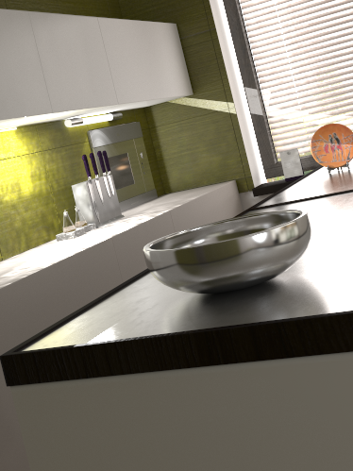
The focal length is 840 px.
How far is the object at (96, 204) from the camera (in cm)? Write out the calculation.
Edges: (88, 177), (109, 222)
Real size ≈ 24.4 cm
Size in pixels = √((109 - 88)² + (222 - 177)²) = 50 px
Distance from the camera = focal length · real size / size in pixels = 840 · 24.4 / 50 = 409.9 cm
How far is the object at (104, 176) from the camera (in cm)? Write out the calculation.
Edges: (99, 150), (111, 197)
Real size ≈ 24.1 cm
Size in pixels = √((111 - 99)² + (197 - 150)²) = 49 px
Distance from the camera = focal length · real size / size in pixels = 840 · 24.1 / 49 = 413.1 cm
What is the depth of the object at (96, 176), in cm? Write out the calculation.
Edges: (91, 152), (101, 201)
Real size ≈ 24.2 cm
Size in pixels = √((101 - 91)² + (201 - 152)²) = 50 px
Distance from the camera = focal length · real size / size in pixels = 840 · 24.2 / 50 = 406.6 cm
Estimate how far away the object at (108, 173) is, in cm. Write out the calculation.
Edges: (104, 150), (112, 196)
Real size ≈ 23.4 cm
Size in pixels = √((112 - 104)² + (196 - 150)²) = 47 px
Distance from the camera = focal length · real size / size in pixels = 840 · 23.4 / 47 = 418.2 cm
